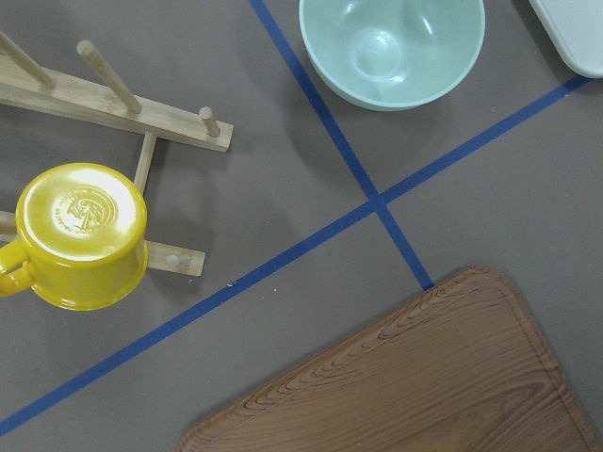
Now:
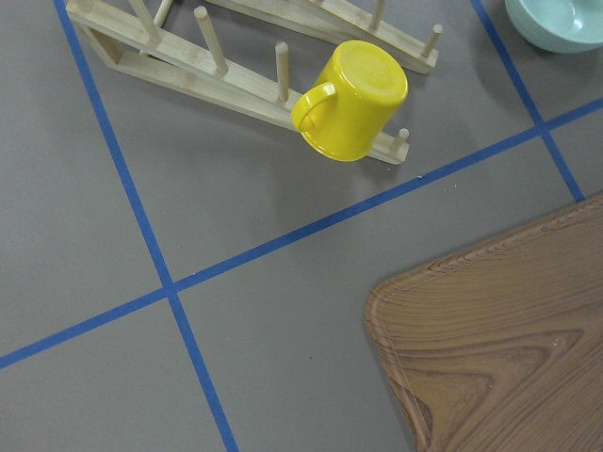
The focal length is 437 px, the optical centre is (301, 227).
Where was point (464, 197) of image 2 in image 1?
[286, 304]
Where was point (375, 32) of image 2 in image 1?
[137, 116]
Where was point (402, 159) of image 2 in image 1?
[198, 273]
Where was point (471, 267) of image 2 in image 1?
[295, 398]
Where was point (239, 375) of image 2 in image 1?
out of view
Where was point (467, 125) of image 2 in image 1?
[284, 211]
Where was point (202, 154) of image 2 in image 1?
out of view
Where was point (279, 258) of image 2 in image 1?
[60, 414]
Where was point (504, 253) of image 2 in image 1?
[335, 374]
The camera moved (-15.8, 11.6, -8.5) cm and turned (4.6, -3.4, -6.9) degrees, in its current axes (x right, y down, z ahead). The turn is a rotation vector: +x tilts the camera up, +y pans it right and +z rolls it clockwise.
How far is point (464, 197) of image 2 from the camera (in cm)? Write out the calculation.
Same point in image 1: (286, 304)
Lens distortion: small
With the camera's turn undone = (286, 304) rotated by (-4.6, 3.4, 6.9) degrees = (300, 340)
Disparity in x = 300 - 464 = -164 px
Pixels from centre = 300 - 301 = -1 px
Depth = (focal length × move right - pixels from centre × move ahead) / disparity = (437 × (-15.8) - (-1) × (-8.5)) / (-164) = (-6904.6 - 8.5) / (-164) = -6913.1 / (-164) = 42.2 cm
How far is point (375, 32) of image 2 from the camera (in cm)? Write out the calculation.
Same point in image 1: (137, 116)
Lens distortion: small
With the camera's turn undone = (137, 116) rotated by (-4.6, 3.4, 6.9) degrees = (180, 138)
Disparity in x = 180 - 375 = -195 px
Pixels from centre = 180 - 301 = -121 px
Depth = (focal length × move right - pixels from centre × move ahead) / disparity = (437 × (-15.8) - (-121) × (-8.5)) / (-195) = (-6904.6 - 1028.5) / (-195) = -7933.1 / (-195) = 40.7 cm
